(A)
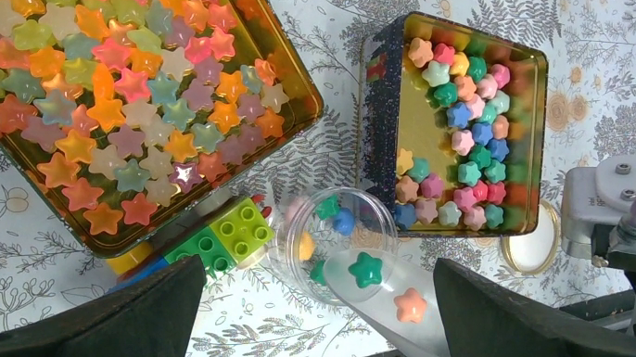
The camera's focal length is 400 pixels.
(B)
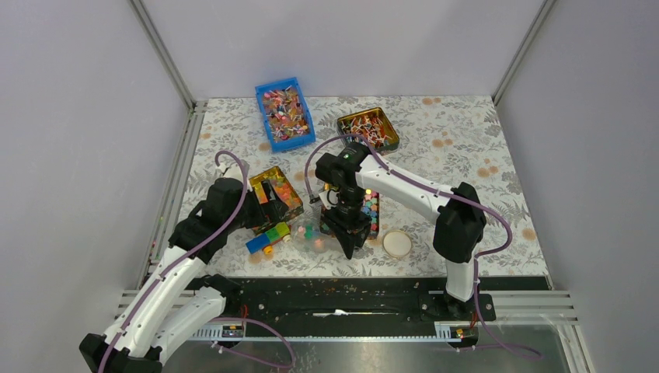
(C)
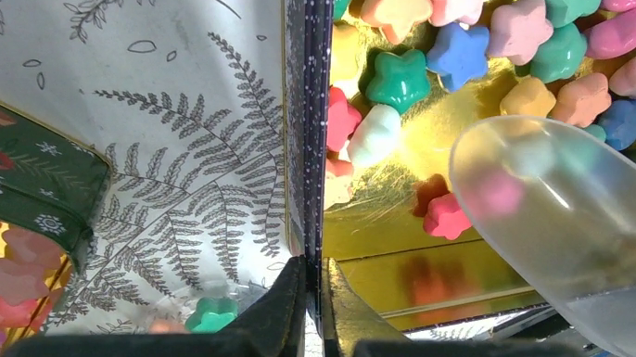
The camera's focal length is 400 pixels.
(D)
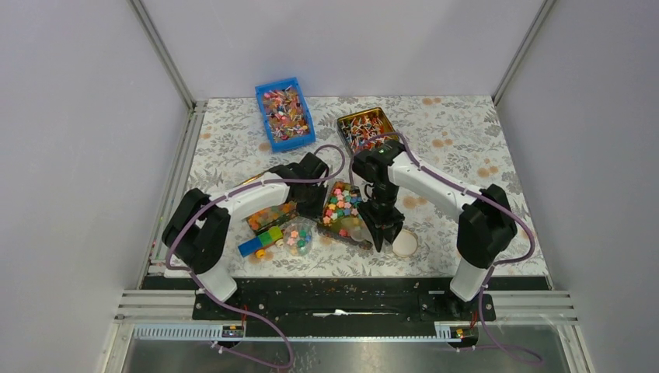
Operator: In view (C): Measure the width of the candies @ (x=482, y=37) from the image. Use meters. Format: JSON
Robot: {"value_m": 0.022}
